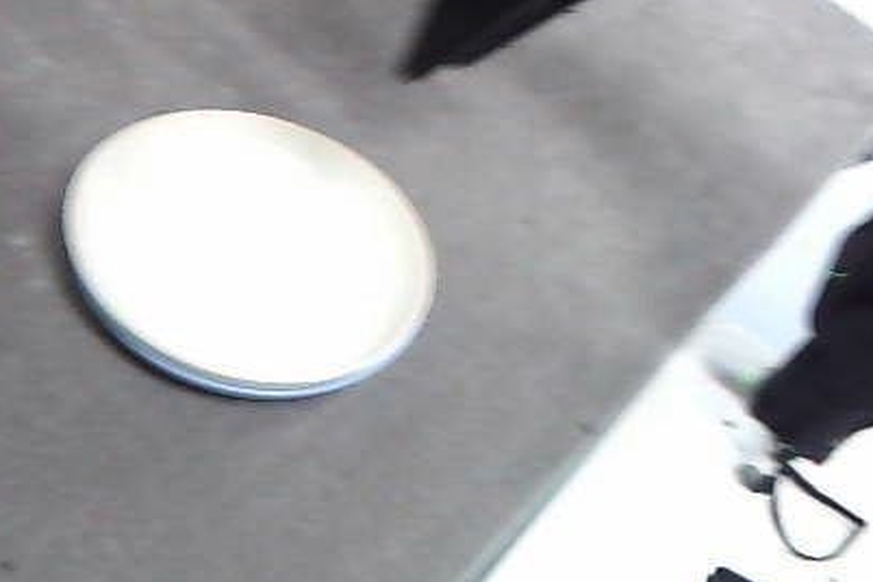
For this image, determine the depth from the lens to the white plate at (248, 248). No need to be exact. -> Close to 57 cm.
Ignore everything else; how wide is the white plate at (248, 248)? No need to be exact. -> Just about 21 cm.
